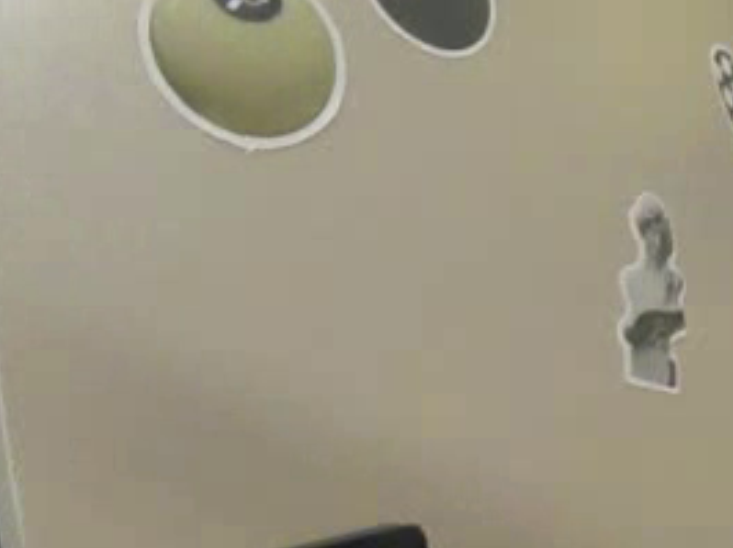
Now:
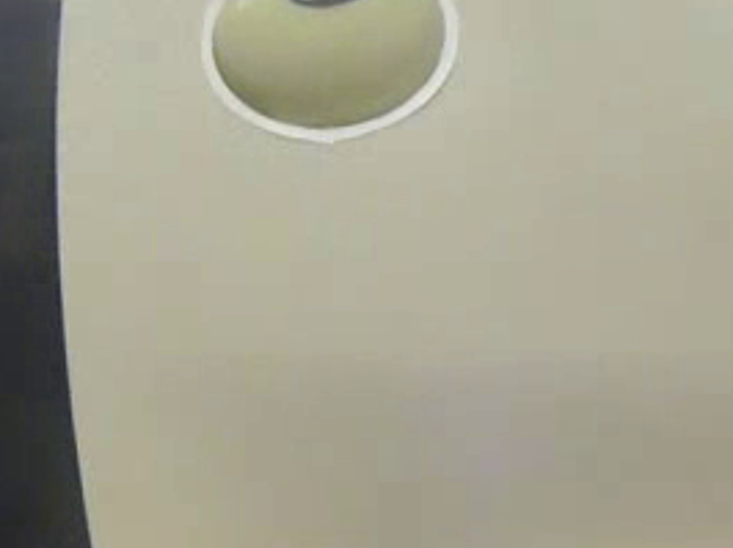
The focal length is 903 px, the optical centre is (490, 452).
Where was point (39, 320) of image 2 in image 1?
out of view
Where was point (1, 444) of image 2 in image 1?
out of view
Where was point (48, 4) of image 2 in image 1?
out of view
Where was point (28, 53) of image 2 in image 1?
out of view
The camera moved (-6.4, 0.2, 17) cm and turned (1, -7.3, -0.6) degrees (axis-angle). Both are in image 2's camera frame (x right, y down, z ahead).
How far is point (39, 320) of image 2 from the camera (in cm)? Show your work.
Same point in image 1: out of view, so can't triangulate
Depth ≈ 90.5 cm
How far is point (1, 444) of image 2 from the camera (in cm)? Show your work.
Same point in image 1: out of view, so can't triangulate
Depth ≈ 86.2 cm
